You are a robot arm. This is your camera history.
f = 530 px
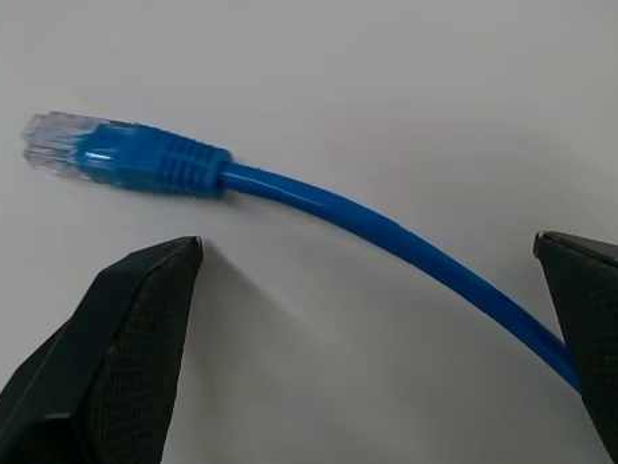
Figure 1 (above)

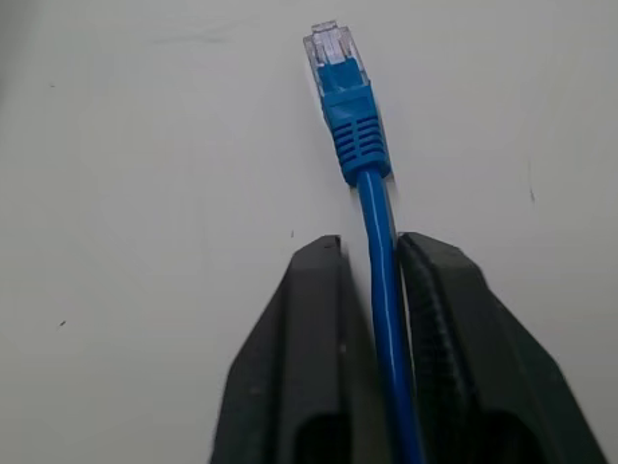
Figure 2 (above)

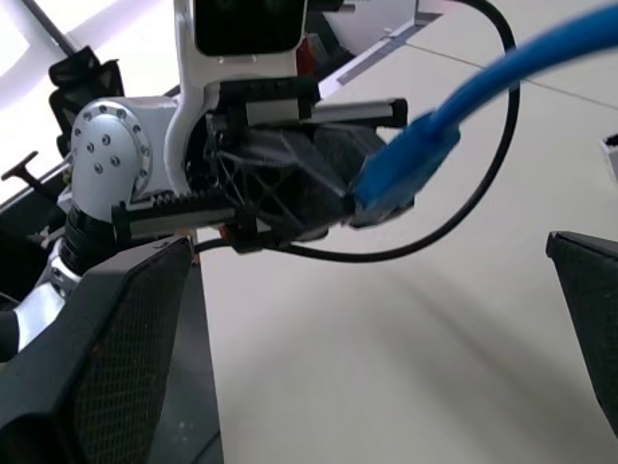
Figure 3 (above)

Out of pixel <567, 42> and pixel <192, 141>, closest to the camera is pixel <567, 42>.
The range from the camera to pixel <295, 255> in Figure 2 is 3 inches.
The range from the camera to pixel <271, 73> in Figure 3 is 8 inches.
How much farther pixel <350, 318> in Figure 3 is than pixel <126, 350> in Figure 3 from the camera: 13 inches.
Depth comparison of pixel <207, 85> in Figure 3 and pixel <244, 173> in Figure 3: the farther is pixel <207, 85> in Figure 3.
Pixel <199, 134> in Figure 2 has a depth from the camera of 5 inches.
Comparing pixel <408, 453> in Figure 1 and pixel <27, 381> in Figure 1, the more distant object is pixel <408, 453> in Figure 1.
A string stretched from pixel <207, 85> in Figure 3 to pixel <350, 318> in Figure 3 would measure 9 inches.
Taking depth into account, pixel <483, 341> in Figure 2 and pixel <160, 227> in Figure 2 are 3 inches apart.
